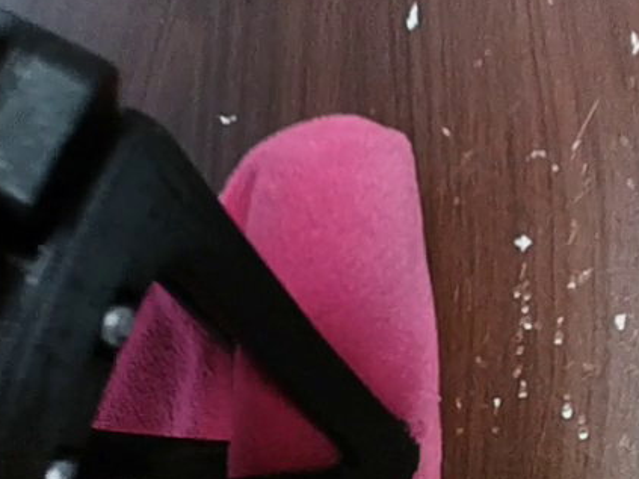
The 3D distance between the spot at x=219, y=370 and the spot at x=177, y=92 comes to 11 cm.
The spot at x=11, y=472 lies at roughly 5 cm from the camera.
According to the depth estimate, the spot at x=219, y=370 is 13 cm from the camera.
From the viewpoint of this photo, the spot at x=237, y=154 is 16 cm away.
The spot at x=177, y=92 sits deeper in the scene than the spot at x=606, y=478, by 9 cm.
